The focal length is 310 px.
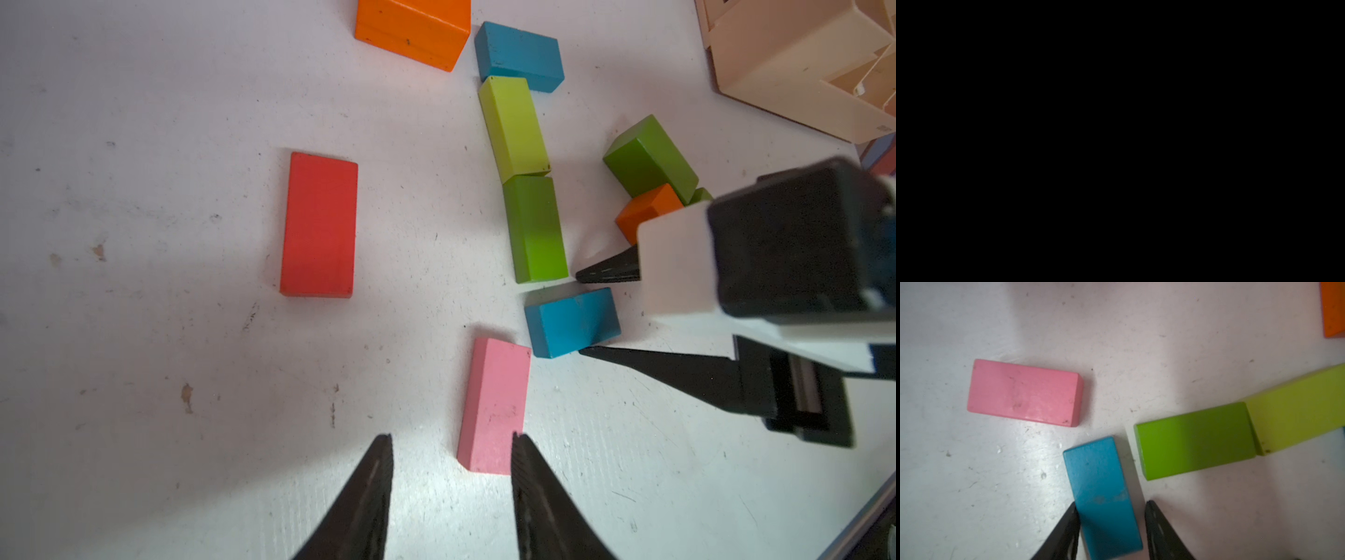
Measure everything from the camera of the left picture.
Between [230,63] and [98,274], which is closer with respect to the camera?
[98,274]

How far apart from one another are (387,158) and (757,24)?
0.369m

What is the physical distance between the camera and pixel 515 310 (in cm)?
18.9

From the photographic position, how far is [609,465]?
0.645ft

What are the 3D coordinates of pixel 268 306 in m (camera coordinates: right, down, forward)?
(-0.081, 0.014, 0.140)

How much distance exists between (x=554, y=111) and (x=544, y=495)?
0.755 feet

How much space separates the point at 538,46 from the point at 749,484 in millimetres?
349

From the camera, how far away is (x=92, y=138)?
12.6 cm

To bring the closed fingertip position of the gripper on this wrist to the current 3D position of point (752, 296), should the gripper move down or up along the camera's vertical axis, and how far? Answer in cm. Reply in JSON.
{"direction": "up", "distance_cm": 4.5}

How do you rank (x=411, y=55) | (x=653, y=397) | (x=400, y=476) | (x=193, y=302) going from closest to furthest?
(x=193, y=302) → (x=400, y=476) → (x=411, y=55) → (x=653, y=397)

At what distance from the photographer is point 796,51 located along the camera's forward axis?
0.269 m

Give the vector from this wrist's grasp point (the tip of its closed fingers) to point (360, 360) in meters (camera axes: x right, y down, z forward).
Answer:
(-0.043, -0.012, 0.056)

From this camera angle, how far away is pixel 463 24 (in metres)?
0.170

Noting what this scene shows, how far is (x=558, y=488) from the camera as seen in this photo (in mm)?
72

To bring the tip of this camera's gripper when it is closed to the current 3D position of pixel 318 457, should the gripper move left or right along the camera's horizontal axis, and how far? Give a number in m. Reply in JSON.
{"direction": "left", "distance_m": 0.058}

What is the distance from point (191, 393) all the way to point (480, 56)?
230mm

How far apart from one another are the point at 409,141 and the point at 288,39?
0.076 metres

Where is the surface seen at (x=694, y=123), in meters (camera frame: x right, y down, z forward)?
(0.232, -0.135, 0.296)

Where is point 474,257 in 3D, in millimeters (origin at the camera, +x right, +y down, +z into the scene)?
(14, -9, 184)

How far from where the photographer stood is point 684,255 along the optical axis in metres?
0.099

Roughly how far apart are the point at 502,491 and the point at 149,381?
0.550 ft

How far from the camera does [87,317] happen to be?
0.117m

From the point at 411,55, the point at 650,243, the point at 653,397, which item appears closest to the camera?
the point at 650,243

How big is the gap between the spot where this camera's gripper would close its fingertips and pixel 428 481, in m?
0.075

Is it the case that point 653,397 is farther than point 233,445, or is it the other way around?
point 653,397

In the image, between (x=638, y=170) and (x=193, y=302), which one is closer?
(x=193, y=302)

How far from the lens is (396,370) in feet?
0.516
